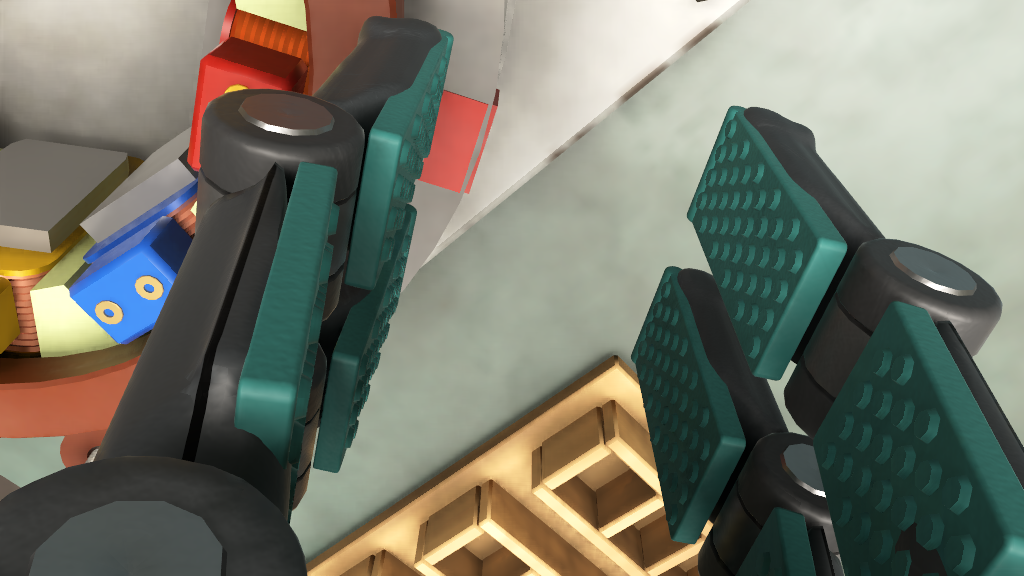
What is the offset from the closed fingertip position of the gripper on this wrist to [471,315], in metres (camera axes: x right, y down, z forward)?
(-0.021, 0.014, 0.172)

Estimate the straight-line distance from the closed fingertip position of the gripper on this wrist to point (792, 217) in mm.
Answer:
39

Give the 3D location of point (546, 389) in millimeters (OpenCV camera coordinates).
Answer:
(13, 38, 317)

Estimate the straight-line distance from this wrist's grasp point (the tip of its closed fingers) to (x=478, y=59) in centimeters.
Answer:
6.8

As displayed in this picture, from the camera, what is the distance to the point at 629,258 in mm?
287

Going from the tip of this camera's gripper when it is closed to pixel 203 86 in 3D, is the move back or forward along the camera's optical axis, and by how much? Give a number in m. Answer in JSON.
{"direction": "forward", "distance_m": 0.028}

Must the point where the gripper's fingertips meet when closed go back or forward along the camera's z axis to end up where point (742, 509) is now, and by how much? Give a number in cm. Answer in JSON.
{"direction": "back", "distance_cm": 2.1}

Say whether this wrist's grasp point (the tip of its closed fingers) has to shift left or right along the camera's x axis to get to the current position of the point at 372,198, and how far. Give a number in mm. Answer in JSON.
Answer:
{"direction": "left", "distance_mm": 22}

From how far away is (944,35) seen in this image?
247 mm

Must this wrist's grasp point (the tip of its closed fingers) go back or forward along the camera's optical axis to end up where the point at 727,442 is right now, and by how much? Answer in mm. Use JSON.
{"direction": "back", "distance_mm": 19}

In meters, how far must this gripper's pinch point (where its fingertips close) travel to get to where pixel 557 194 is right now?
0.149

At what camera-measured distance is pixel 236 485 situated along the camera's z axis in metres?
0.044

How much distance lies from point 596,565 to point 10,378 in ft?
0.781

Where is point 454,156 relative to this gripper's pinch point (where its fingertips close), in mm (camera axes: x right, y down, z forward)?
(-19, -25, 62)

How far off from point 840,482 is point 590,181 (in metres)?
0.195

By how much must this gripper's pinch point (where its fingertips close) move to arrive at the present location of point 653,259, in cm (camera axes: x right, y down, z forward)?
(4.2, -0.5, 15.8)

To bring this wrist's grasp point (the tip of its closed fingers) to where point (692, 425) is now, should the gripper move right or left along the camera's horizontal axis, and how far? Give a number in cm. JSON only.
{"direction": "right", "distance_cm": 2.0}

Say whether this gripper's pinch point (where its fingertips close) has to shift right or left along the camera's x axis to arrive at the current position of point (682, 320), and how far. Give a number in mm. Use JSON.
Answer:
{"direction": "right", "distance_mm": 21}

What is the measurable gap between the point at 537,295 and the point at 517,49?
0.091 metres

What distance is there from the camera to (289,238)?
0.221 ft
